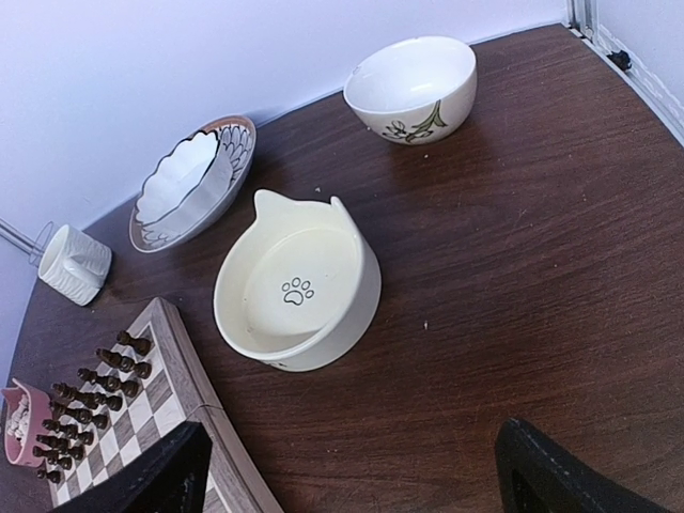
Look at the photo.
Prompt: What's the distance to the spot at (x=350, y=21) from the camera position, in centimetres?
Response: 37.3 cm

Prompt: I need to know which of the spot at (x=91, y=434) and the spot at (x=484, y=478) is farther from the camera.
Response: the spot at (x=91, y=434)

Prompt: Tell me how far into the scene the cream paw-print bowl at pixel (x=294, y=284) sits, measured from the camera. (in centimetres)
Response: 28.2 cm

